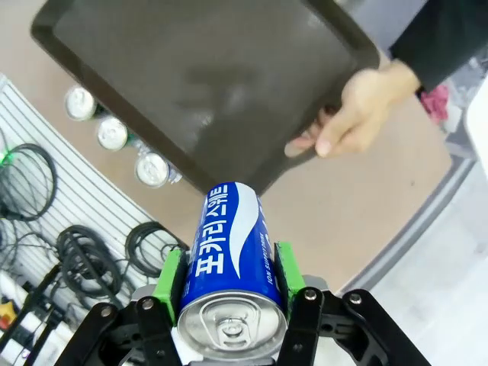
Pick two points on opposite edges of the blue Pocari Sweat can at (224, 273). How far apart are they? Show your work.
Physical size ≈ 4.5 cm
Endpoints: (186, 281), (273, 264)
Size in the image = sqrt((273 - 186)^2 + (281 - 264)^2) = 89 px
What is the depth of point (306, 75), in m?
0.36
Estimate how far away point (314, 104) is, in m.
0.38
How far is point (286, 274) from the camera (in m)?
0.12
